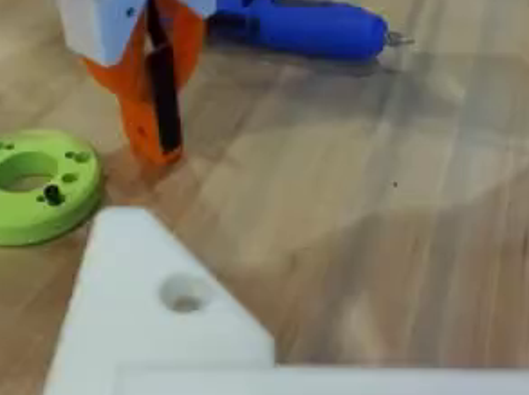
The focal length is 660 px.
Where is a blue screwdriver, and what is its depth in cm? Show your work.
Pixel: (307, 27)
Edges: (306, 54), (312, 0)
Apparent size = √((312 - 306)² + (54 - 0)²) = 54 px
Real size ≈ 4.4 cm
Depth = focal length · real size / apparent size = 660 · 4.4 / 54 = 53.8 cm
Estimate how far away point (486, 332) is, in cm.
34.1
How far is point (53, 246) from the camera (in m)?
0.378
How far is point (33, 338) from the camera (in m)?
0.329
